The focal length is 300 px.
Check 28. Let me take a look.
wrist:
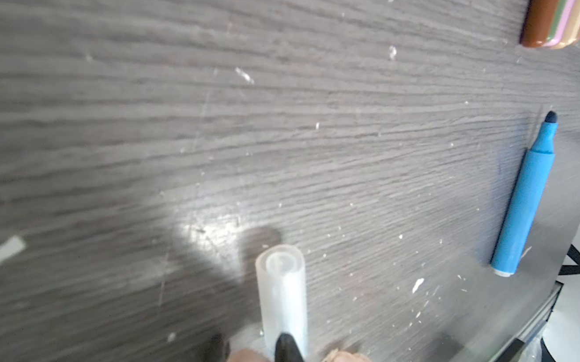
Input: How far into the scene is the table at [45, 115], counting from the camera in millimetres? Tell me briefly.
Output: 49 millimeters.
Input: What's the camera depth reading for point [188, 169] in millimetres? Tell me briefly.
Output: Somewhere near 71 millimeters.
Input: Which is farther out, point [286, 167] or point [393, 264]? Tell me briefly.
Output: Point [393, 264], I'd say.
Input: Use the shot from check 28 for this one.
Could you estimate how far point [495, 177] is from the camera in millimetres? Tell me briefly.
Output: 218 millimeters from the camera.
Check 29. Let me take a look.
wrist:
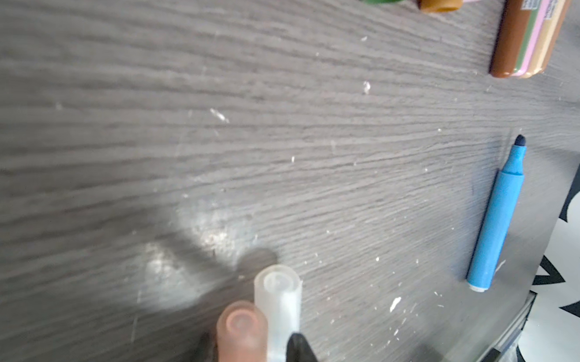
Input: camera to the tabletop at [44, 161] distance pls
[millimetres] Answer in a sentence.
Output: The tabletop at [44, 161] sits about 51 millimeters away.
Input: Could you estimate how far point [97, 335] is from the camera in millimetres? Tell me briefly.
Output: 67 millimeters or so.
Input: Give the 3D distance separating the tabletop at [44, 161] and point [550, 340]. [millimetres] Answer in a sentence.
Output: It's about 842 millimeters.
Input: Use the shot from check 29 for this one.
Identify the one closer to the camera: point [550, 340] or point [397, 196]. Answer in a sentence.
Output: That would be point [397, 196].
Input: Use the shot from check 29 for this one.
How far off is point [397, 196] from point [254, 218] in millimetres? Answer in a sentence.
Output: That's roughly 86 millimeters.
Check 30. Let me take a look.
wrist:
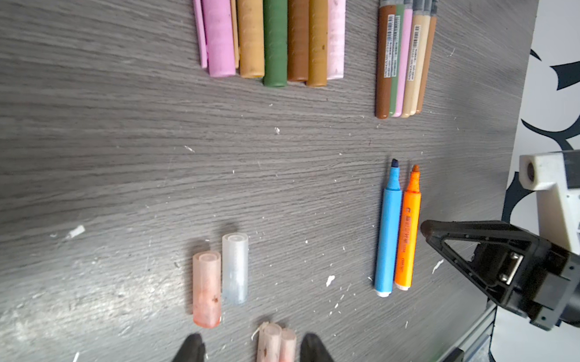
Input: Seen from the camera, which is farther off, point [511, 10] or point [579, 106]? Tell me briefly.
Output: Point [579, 106], by depth.
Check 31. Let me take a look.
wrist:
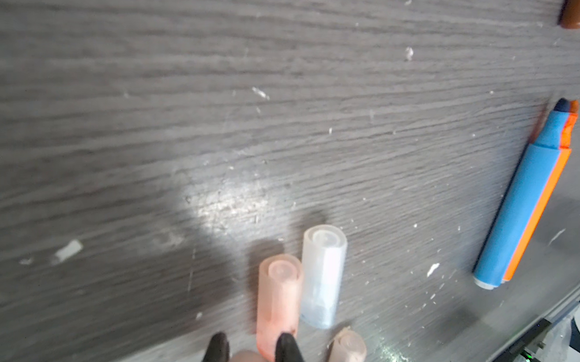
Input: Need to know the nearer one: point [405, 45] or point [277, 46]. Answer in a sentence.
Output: Point [277, 46] is closer to the camera.
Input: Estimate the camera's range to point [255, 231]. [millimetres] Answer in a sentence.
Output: I'd estimate 98 millimeters.
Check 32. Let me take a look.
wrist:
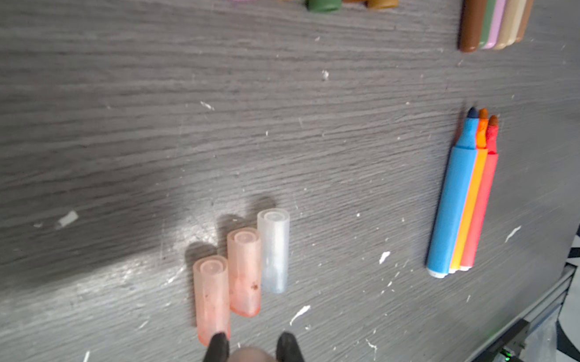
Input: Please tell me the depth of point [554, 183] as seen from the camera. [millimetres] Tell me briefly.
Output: 409 millimeters.
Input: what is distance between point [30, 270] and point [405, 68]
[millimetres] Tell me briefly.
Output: About 197 millimeters.
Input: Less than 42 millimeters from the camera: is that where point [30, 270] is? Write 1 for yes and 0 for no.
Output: 0
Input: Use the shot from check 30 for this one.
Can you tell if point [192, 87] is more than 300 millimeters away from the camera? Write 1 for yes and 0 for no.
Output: 0
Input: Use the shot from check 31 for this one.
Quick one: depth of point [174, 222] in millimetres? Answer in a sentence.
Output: The camera is 79 millimeters from point [174, 222].
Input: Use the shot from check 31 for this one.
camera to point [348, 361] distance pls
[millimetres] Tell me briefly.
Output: Looks like 148 millimeters.
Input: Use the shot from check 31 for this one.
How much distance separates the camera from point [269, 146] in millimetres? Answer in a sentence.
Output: That's 90 millimeters.
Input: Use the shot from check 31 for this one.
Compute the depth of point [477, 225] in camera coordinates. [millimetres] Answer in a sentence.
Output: It's about 209 millimeters away.
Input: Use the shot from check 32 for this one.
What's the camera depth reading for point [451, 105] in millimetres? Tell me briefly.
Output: 219 millimeters, roughly.
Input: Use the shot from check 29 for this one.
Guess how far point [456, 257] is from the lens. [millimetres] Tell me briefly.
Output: Around 243 millimeters.
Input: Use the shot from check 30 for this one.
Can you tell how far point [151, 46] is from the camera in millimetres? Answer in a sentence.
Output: It's roughly 127 millimeters from the lens.
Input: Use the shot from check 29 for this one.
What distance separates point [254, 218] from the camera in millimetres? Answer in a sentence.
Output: The camera is 92 millimeters from point [254, 218].
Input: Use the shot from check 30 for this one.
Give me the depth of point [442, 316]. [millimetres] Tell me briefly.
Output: About 467 millimeters.
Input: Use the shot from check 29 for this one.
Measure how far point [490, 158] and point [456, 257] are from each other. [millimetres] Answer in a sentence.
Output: My estimate is 72 millimeters.
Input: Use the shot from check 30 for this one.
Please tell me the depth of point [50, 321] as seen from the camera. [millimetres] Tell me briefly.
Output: Around 112 millimeters.
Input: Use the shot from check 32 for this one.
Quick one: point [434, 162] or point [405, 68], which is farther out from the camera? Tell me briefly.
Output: Point [434, 162], by depth.
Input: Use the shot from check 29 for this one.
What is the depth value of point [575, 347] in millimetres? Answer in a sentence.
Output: It's about 609 millimeters away.
